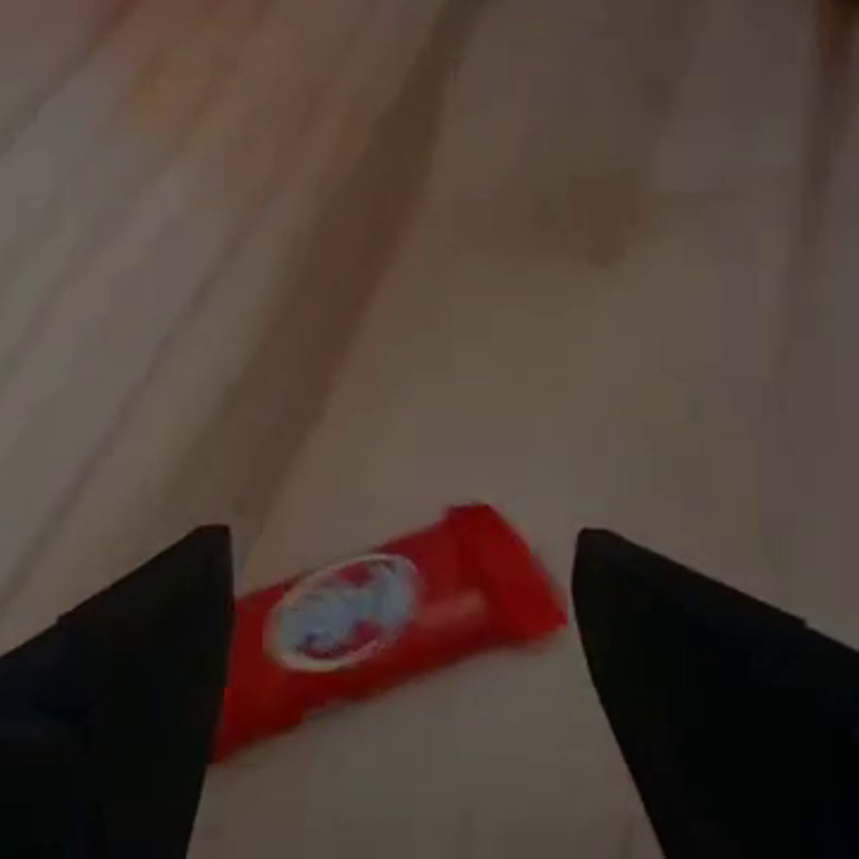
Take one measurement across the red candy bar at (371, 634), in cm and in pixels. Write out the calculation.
True size ≈ 2.9 cm
Endpoints: (344, 562), (390, 685)
Size in pixels = √((390 − 344)² + (685 − 562)²) = 131 px
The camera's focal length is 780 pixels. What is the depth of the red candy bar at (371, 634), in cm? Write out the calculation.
Distance from the camera = focal length × true size ÷ size in pixels = 780 × 2.9 ÷ 131 = 17.3 cm
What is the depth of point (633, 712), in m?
0.09
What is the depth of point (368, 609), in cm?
17.2
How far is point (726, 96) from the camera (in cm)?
26.4
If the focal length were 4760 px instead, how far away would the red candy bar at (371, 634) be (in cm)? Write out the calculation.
Distance from the camera = focal length × true size ÷ size in pixels = 4760 × 2.9 ÷ 131 = 105.4 cm
